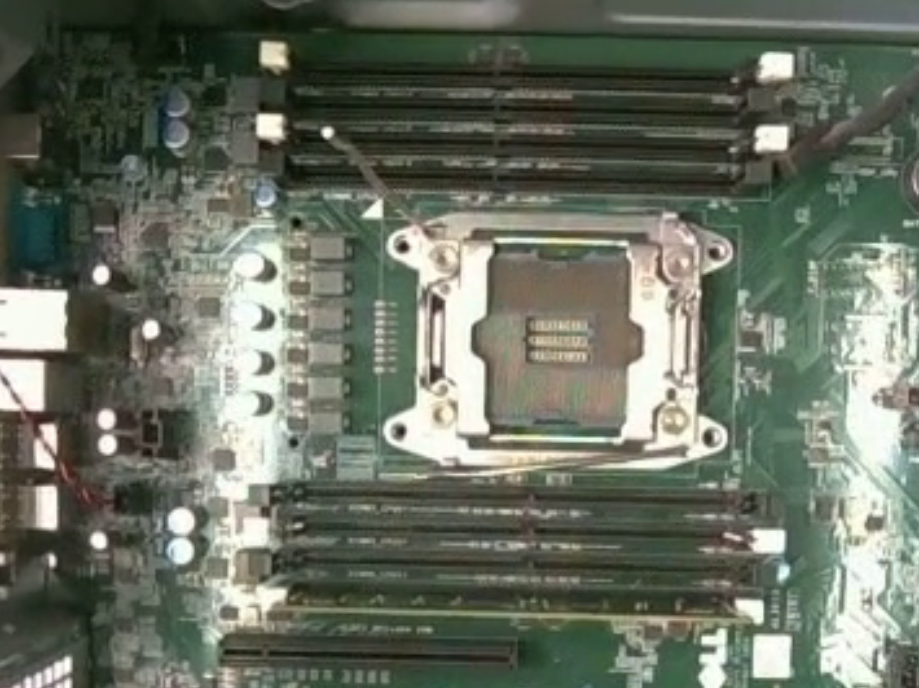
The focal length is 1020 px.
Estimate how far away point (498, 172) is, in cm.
30.3
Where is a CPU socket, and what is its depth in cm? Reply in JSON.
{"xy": [557, 322], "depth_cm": 30.6}
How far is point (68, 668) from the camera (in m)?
0.302
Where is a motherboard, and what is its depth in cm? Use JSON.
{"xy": [524, 415], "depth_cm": 30.7}
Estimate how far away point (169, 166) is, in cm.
30.7
